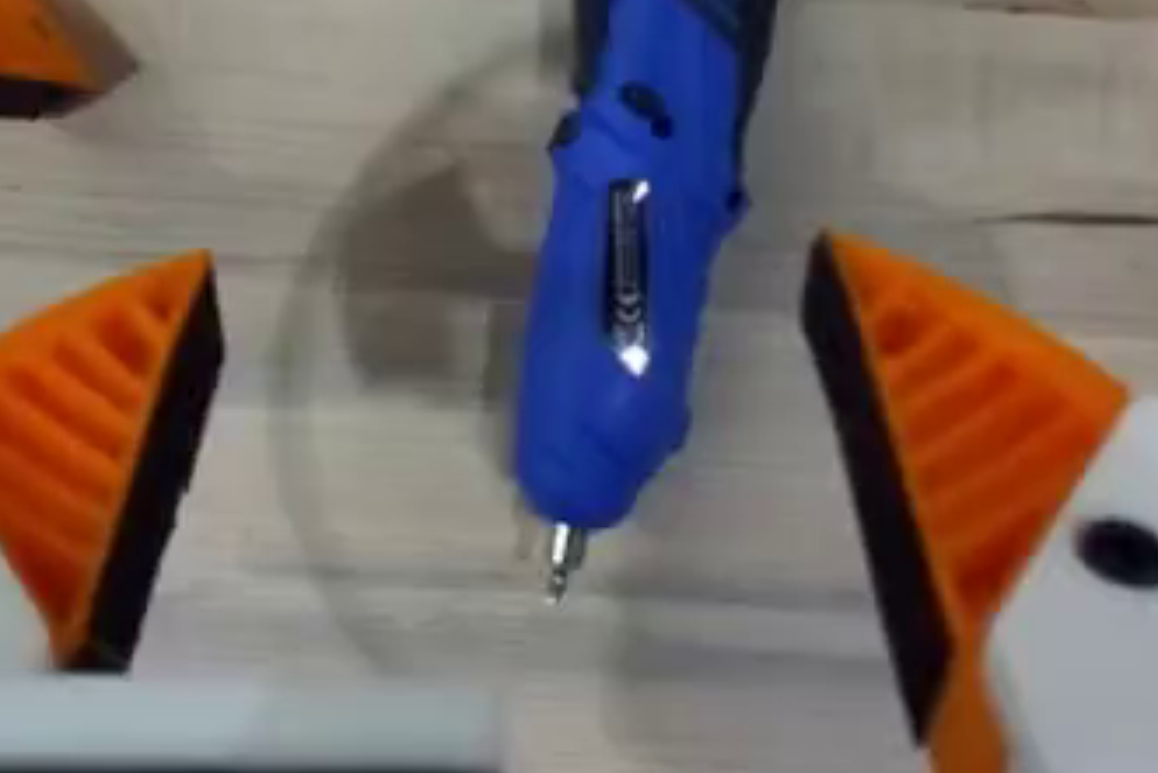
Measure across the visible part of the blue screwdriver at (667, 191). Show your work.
True span ≈ 5.4 cm
Opposite edges: (554, 172), (743, 204)
Apparent span = √((743 − 554)² + (204 − 172)²) = 192 px
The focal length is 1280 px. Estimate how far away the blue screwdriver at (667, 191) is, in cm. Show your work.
Distance from the camera = focal length × true span / apparent span = 1280 × 5.4 / 192 = 36.0 cm
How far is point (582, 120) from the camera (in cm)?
34.2
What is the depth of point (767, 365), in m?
0.383
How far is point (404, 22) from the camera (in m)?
0.377
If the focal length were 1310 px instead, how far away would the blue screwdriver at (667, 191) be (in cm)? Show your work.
Distance from the camera = focal length × true span / apparent span = 1310 × 5.4 / 192 = 36.8 cm
